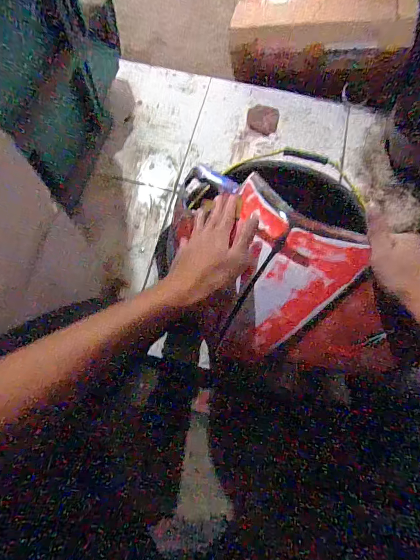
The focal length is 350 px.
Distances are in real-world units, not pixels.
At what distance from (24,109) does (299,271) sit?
0.351m

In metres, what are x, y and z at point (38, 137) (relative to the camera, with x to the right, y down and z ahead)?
(-0.200, -0.166, 0.408)

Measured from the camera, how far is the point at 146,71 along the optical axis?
1005 millimetres

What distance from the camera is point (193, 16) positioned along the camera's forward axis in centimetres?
133.4

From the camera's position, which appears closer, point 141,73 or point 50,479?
point 50,479

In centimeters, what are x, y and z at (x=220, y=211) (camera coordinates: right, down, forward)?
(1.3, -8.9, 45.4)

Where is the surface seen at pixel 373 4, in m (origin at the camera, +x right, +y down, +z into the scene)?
(0.399, -0.670, 0.850)

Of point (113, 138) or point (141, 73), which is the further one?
point (141, 73)

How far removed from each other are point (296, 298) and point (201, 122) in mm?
724

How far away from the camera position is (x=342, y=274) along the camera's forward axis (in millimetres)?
383

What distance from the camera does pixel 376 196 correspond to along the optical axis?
868 millimetres

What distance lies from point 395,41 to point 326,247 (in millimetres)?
778

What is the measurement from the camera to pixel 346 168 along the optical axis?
89.8cm

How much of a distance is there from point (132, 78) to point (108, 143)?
249mm

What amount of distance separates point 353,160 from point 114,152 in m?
0.615

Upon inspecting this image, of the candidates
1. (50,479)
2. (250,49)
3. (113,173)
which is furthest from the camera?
(250,49)

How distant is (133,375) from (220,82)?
94.8cm

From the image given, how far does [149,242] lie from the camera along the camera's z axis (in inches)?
32.21

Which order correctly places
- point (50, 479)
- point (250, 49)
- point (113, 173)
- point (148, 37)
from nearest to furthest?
1. point (50, 479)
2. point (113, 173)
3. point (250, 49)
4. point (148, 37)

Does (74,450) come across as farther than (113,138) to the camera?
No

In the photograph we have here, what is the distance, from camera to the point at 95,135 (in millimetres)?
498

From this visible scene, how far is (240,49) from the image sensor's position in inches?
38.39

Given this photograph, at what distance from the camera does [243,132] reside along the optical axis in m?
0.929
